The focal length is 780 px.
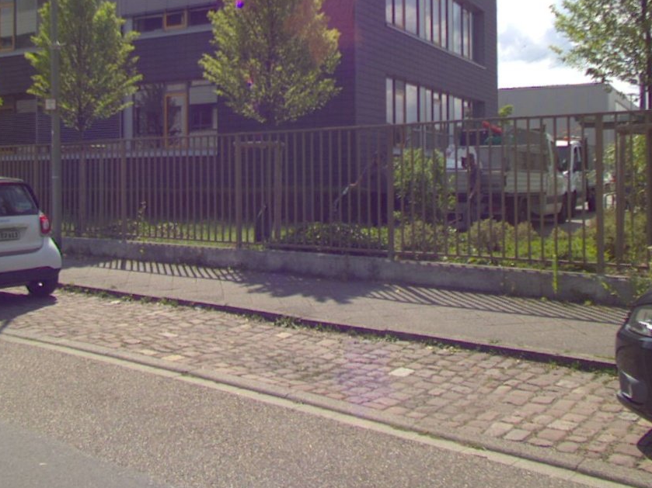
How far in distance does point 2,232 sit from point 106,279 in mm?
1939

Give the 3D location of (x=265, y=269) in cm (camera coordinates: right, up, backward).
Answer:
(-85, -34, -1073)

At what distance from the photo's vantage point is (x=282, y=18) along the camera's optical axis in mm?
11768

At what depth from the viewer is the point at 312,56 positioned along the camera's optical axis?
12.6 meters

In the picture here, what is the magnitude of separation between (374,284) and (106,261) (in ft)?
16.7

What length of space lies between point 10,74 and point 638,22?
941 inches

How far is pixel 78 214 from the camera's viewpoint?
13163 millimetres

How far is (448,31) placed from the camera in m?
29.7

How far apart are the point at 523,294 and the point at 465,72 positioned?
23742mm

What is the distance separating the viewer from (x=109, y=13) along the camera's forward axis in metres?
15.3

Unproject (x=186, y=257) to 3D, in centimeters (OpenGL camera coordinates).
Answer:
(-210, -21, -1154)

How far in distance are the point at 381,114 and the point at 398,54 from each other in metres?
2.44

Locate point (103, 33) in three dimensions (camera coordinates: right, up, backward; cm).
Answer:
(-446, 409, -1492)

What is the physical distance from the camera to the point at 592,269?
9167mm

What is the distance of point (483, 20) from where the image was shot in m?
33.4

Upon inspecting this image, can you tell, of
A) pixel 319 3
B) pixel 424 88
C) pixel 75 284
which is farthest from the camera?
pixel 424 88

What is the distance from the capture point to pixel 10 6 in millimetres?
27564

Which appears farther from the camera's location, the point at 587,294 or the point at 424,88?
the point at 424,88

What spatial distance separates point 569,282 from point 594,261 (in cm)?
33

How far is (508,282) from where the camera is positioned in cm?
876

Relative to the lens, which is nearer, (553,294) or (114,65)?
(553,294)

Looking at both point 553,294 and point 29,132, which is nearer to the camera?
point 553,294

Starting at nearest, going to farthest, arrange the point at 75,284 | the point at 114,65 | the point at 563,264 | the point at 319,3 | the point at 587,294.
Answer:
1. the point at 587,294
2. the point at 563,264
3. the point at 75,284
4. the point at 319,3
5. the point at 114,65
